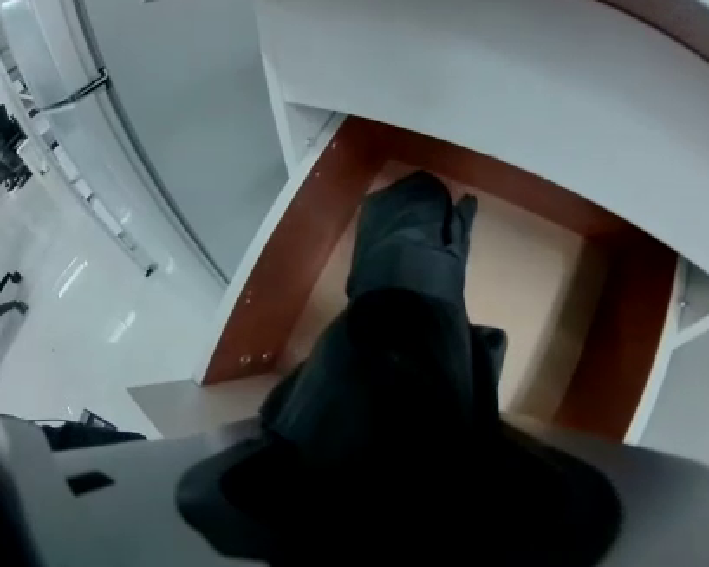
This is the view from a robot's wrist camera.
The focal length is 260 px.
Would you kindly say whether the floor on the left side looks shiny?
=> Yes, the floor on the left looks shiny, with light reflecting off it.
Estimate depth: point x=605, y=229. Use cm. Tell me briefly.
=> About 18 cm.
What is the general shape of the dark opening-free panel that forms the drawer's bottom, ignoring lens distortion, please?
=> Roughly rectangular
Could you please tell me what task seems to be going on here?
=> A robot or hand-held gripper seems to be reaching into an open drawer.
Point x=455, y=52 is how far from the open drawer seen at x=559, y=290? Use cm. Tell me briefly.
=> Around 23 cm, point to point.
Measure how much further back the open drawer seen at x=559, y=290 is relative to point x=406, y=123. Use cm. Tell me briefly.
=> Depth difference is 8 cm.
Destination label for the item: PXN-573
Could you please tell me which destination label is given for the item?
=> The destination label given for the item is PXN-573.
